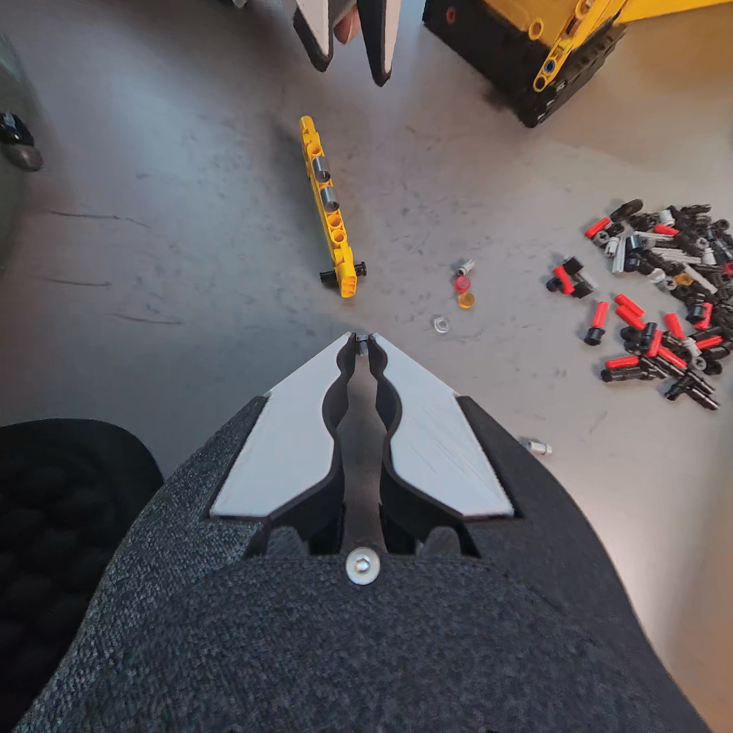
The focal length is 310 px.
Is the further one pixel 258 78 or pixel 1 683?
pixel 258 78

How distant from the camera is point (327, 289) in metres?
0.162

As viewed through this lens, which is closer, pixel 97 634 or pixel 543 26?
pixel 97 634

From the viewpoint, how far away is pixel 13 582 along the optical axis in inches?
4.29

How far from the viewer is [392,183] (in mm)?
177

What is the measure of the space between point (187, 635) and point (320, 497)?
0.099 feet

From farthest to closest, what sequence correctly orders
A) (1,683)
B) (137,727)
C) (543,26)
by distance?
1. (543,26)
2. (1,683)
3. (137,727)

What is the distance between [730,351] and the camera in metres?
0.166

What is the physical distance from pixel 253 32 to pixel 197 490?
0.871ft

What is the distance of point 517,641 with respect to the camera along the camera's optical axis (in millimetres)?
43

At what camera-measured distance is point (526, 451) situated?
3.04 inches

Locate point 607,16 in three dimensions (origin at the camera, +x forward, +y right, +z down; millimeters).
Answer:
(162, 127, -184)

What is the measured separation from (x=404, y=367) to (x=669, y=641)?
178mm

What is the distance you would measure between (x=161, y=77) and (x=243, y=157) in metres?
0.071

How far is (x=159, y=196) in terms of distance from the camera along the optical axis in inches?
6.46

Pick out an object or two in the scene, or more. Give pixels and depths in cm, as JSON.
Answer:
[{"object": "scuffed grey tabletop", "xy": [159, 222], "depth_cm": 16.1}]

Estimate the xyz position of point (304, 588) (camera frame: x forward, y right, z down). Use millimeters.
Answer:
(49, -10, 35)

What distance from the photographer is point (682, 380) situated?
16.2 centimetres
